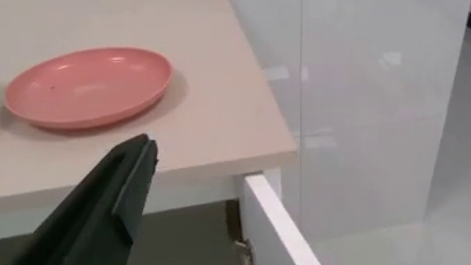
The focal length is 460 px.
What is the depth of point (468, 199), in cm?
132.6
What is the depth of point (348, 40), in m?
1.034
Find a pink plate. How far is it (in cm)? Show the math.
Position in the image: (82, 92)
Opposite edges: (5, 99), (169, 78)
Apparent span = √((169 − 5)² + (99 − 78)²) = 165 px
Physical span ≈ 16.0 cm
Depth = focal length × physical span / apparent span = 460 × 16.0 / 165 = 44.6 cm
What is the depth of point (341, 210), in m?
1.384
